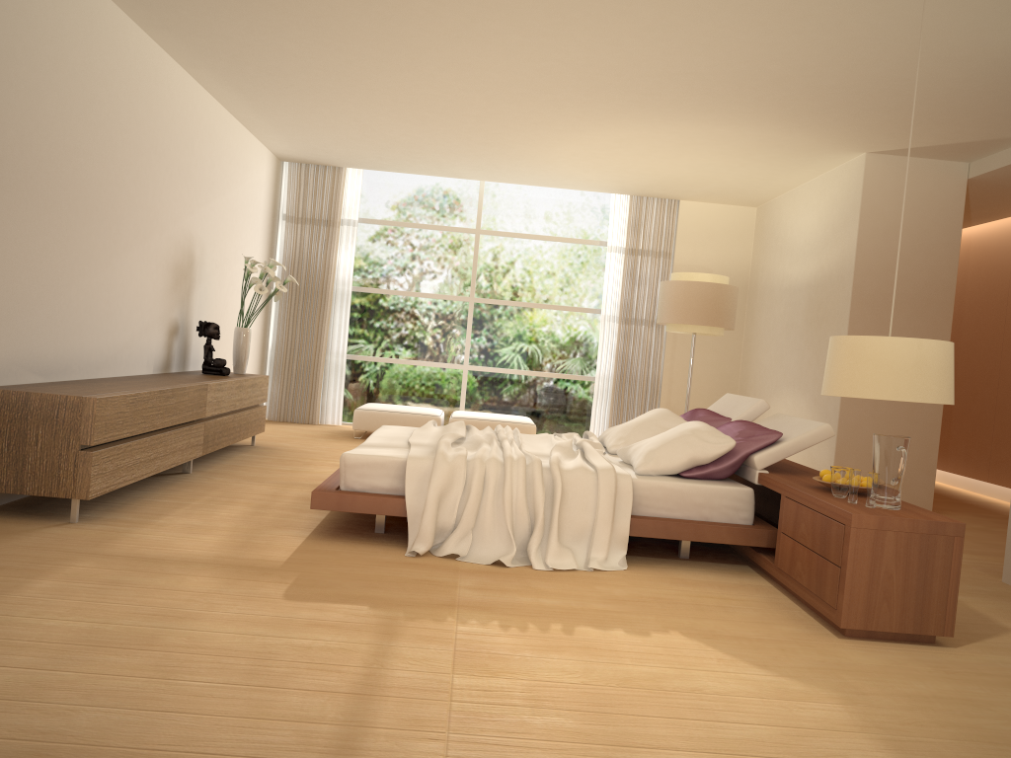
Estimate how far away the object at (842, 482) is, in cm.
416.4
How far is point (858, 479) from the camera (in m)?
4.362
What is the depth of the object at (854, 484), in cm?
400.8
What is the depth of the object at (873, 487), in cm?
392.1
